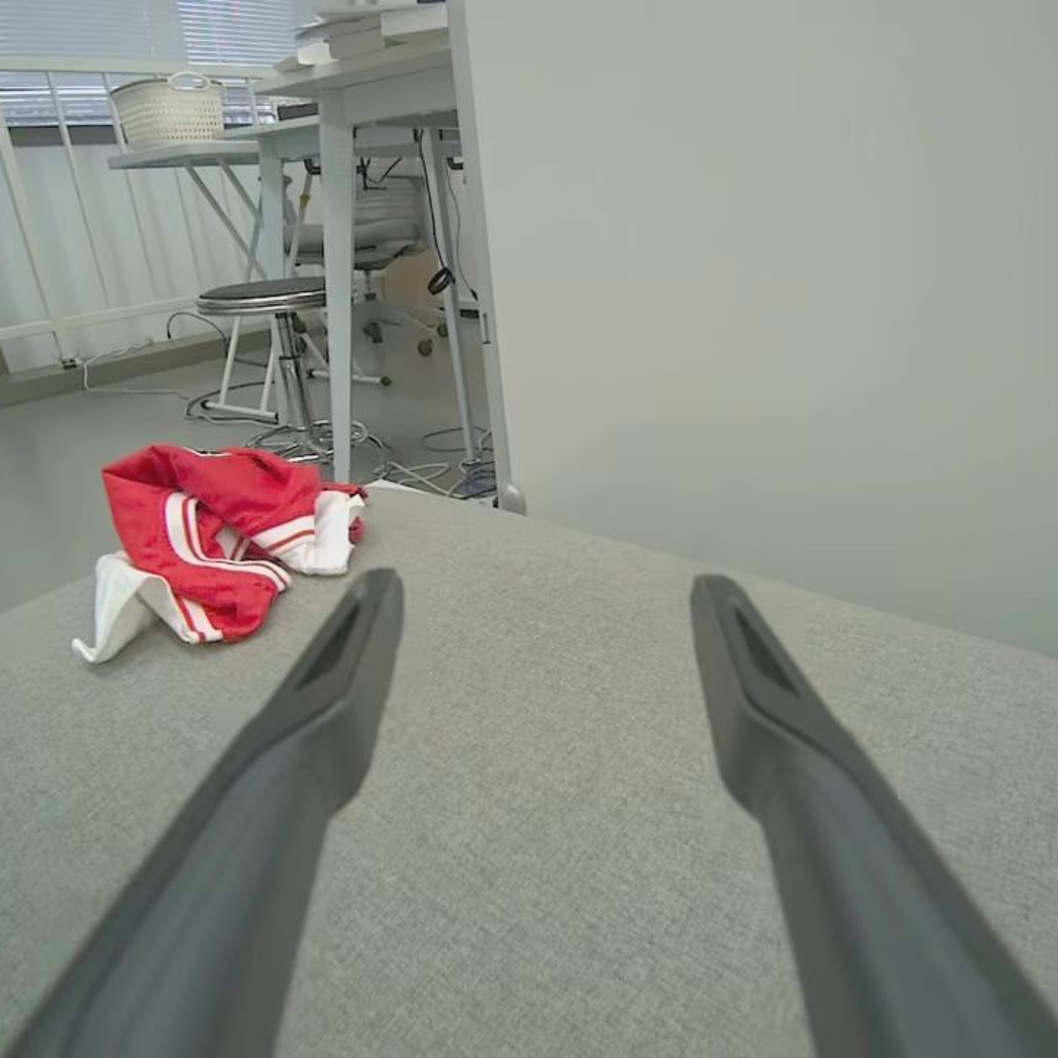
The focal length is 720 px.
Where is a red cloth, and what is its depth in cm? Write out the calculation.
Position in the image: (224, 516)
Endpoints: (121, 540), (350, 549)
Size in pixels = sqrt((350 - 121)^2 + (549 - 540)^2) = 229 px
Physical size ≈ 14.2 cm
Distance = focal length * physical size / size in pixels = 720 * 14.2 / 229 = 44.6 cm
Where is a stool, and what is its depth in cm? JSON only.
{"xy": [276, 299], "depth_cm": 139.0}
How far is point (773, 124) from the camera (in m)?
0.55
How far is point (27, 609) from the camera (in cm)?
49.3
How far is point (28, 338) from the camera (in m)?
2.79
